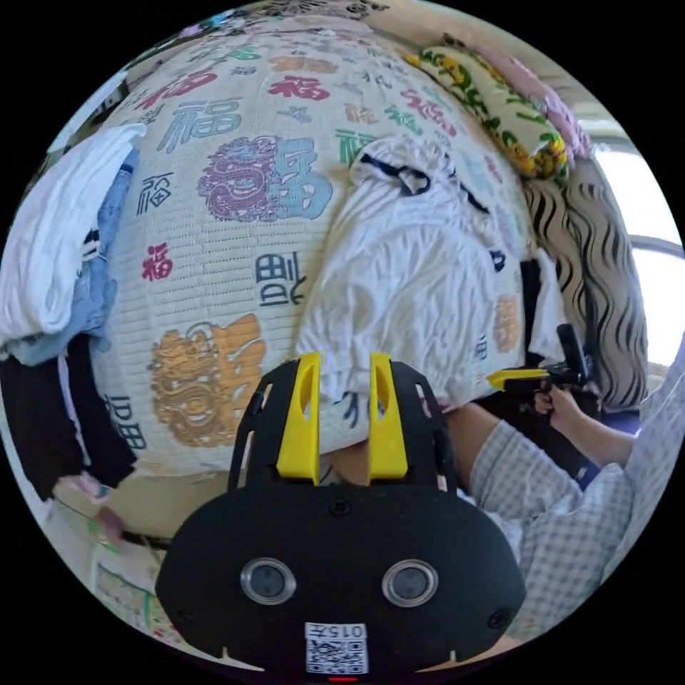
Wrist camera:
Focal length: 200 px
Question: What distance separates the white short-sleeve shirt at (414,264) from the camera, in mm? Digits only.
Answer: 272

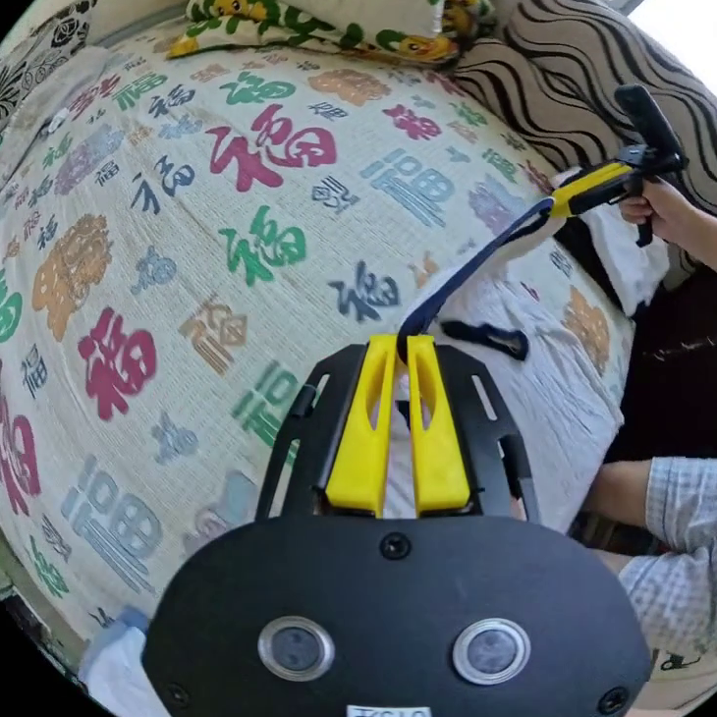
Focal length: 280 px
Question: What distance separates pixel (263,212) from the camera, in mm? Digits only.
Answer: 312

